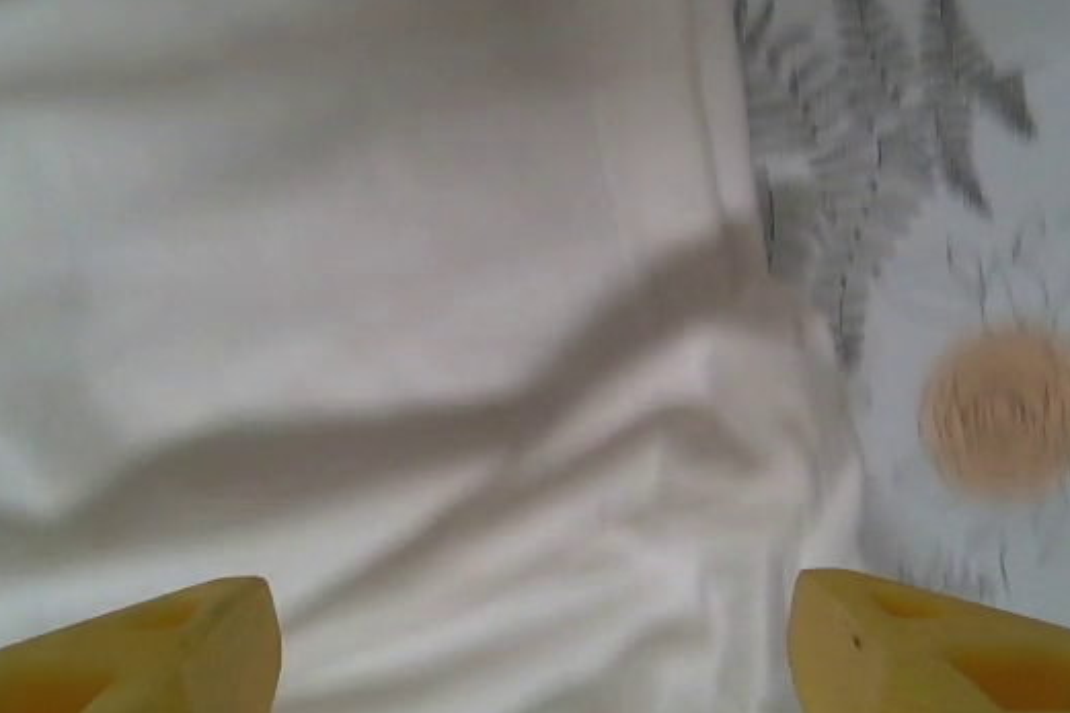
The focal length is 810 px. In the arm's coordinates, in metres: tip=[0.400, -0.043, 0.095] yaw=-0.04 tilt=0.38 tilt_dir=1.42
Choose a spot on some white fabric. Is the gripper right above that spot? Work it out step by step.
White fabric: at (302, 259)
Going straight down, the gripper lands at: (515, 447)
Offset right in the picture ~ -0.044 m
Offset up in the picture ~ 0.041 m
Picture right, in the arm's axes = (cos(yaw), sin(yaw)) = (cos(-0.04), sin(-0.04)) = (0.999, -0.040)
Picture up, in the arm's axes = (-sin(yaw), cos(yaw)) = (0.040, 0.999)
Move = offset right * picture right + offset up * picture up = -0.044 * (0.999, -0.040) + 0.041 * (0.040, 0.999) = (-0.042, 0.043) m
Target = tip + move = (0.400, -0.043) + (-0.042, 0.043) = (0.358, 0.000) m
Length of the move = sqrt((-0.042)**2 + 0.043**2) = 0.060 m
Lined up (within 0.02 m)? 0.060 >= 0.02, so no
